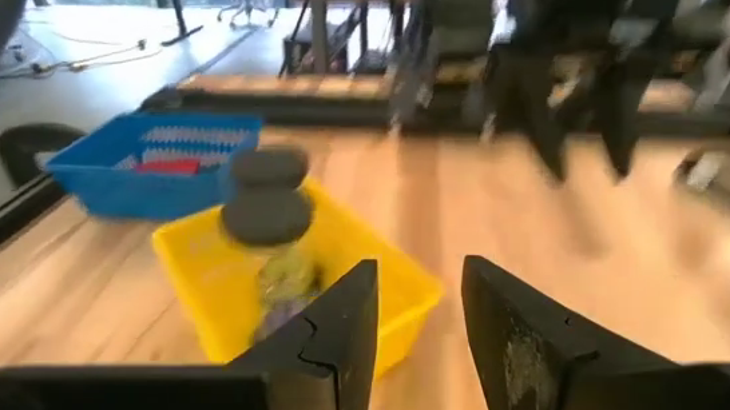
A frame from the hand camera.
Q: Do your fingertips sit right of the yellow tray at [209, 266]?
A: yes
Q: Horizontally, is the blue tray at [119, 192] on the left of the gripper?
A: yes
Q: If the blue tray at [119, 192] stays put, which way does the black round cap at [265, 215] go to reach it, right or left?
A: left
Q: To get the blue tray at [119, 192] over to the black round cap at [265, 215], would it have to move closer to the camera or farther from the camera?
A: closer
